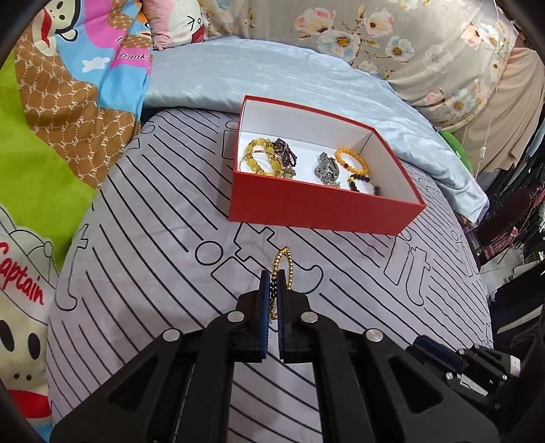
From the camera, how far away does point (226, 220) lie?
0.209 metres

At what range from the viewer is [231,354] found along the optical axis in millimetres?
63

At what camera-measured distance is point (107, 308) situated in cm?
12.4

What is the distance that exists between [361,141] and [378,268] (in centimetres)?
23.3

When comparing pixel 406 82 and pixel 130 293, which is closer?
pixel 130 293

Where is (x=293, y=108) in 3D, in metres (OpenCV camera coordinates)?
(0.031, -0.172, 0.285)

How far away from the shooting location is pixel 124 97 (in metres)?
0.248

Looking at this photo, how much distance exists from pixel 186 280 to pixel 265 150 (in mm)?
210

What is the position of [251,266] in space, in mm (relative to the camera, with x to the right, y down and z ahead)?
(-19, 41, 187)

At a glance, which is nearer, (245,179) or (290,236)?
(245,179)

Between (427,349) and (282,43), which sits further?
(282,43)

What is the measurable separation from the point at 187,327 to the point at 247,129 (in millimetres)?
287

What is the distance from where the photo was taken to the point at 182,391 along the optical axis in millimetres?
49

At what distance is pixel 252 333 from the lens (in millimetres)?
72

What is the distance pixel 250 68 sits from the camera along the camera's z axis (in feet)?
1.442

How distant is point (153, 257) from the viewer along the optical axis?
0.540ft

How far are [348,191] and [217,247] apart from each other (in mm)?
131
